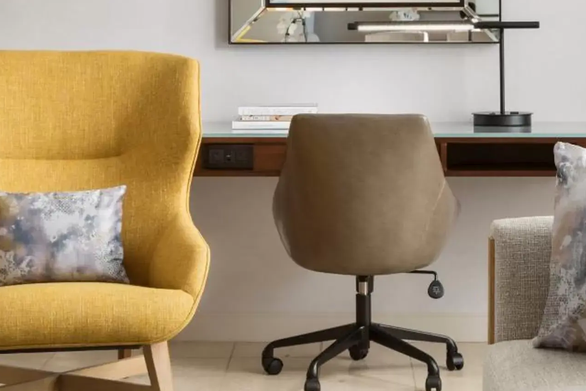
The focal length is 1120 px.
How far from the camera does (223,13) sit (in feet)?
13.0

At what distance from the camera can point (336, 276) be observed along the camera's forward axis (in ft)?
13.2

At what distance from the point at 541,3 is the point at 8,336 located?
2.15 m

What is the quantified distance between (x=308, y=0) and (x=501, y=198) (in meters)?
0.98

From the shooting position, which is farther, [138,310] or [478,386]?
[478,386]

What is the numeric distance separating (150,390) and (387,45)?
1.59 meters

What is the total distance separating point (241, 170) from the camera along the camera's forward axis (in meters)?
3.52

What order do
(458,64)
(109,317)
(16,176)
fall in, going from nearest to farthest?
(109,317)
(16,176)
(458,64)

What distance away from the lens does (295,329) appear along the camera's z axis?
4021 millimetres

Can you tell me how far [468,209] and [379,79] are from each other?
1.84 feet

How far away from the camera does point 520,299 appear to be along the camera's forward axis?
2.16 meters

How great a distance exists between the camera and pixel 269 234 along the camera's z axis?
13.2 feet

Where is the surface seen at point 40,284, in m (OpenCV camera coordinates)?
(-0.62, 0.22, 2.87)

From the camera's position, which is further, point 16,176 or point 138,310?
point 16,176

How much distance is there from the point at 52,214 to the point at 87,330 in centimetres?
43

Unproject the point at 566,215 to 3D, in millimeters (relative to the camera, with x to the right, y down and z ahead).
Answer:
(504, 39, 2041)

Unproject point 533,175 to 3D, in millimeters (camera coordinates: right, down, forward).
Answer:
(758, -60, 3499)

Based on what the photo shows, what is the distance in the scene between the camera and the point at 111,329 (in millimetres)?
2707

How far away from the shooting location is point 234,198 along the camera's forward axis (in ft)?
13.2

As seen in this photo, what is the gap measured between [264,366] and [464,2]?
1410 mm

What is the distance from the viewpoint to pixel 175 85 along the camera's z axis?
3.17 m

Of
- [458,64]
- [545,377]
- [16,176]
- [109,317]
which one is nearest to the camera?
[545,377]

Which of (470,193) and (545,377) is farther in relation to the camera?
(470,193)
